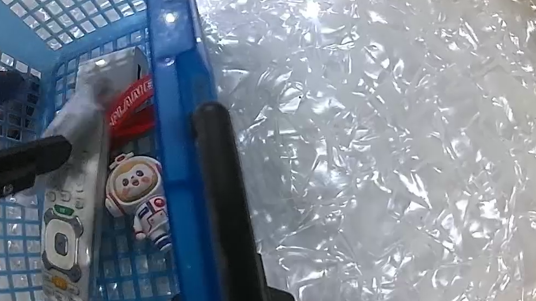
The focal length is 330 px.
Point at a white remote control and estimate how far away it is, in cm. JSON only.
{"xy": [74, 203], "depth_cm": 18.2}
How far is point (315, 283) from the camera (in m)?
0.179
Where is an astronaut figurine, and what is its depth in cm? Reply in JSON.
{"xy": [135, 188], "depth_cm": 17.9}
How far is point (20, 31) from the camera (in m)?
0.206
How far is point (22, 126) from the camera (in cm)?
22.3
